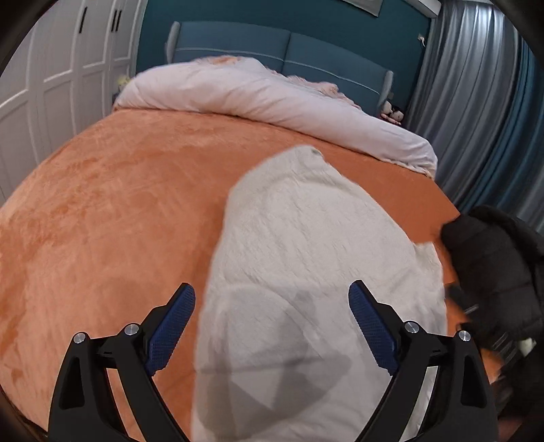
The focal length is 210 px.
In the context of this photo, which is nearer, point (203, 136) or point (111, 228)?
point (111, 228)

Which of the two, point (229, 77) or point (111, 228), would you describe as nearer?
point (111, 228)

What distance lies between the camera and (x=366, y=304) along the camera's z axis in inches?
3.53

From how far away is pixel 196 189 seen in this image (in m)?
0.392

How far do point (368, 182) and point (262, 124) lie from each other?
1.565 feet

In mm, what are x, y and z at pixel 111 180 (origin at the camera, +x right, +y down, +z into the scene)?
(-354, -106, 354)

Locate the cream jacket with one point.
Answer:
[306, 258]

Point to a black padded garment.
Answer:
(493, 272)

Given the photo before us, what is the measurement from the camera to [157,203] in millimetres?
338

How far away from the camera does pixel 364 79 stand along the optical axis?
1.333 m

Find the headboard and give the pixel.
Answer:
(279, 44)

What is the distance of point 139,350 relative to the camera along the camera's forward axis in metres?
0.057

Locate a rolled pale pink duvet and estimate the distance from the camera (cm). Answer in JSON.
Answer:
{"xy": [272, 99], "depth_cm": 72.9}

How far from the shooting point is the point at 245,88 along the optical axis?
71.4 cm

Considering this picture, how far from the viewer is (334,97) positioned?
1202 mm

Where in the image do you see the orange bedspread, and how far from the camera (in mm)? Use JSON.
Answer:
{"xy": [112, 211], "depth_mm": 298}

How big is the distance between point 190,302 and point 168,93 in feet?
3.147

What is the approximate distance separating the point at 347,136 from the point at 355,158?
4.85 inches

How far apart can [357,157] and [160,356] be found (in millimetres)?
869

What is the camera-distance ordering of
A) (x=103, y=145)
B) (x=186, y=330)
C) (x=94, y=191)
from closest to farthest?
(x=186, y=330) → (x=94, y=191) → (x=103, y=145)

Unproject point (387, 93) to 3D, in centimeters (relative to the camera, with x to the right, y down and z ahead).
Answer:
(102.5, -120.9, 140.0)

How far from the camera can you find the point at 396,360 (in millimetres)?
56
